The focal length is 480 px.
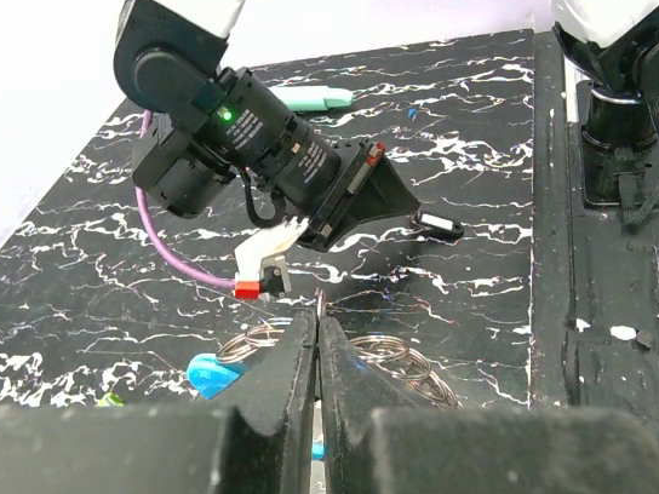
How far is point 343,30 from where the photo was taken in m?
0.77

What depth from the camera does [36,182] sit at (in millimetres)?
737

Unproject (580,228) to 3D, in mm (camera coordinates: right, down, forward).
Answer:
(230, -17, 436)

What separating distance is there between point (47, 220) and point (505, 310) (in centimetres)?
63.8

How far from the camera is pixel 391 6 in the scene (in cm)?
72.2

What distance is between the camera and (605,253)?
41.1 centimetres

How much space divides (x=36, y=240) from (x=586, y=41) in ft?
2.28

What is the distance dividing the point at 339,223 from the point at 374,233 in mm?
103

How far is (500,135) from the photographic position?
0.54m

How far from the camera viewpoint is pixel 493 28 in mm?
705

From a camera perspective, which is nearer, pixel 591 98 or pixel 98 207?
pixel 591 98

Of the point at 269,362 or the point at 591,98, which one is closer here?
the point at 269,362

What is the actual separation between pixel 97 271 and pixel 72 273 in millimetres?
41

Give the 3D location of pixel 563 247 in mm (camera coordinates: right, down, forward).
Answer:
(211, 1, 428)

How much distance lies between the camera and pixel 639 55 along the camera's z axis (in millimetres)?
387

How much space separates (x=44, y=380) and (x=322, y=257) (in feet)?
1.05

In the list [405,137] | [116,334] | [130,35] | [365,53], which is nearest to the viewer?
[130,35]

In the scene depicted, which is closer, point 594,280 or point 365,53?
point 594,280

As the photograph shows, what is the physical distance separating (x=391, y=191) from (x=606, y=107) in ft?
0.71

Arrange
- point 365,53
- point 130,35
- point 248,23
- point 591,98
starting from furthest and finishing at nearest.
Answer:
1. point 248,23
2. point 365,53
3. point 591,98
4. point 130,35

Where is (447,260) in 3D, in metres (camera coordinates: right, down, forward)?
(0.111, 0.013, 0.447)

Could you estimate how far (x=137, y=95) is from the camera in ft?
0.98

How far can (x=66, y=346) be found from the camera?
50.8cm
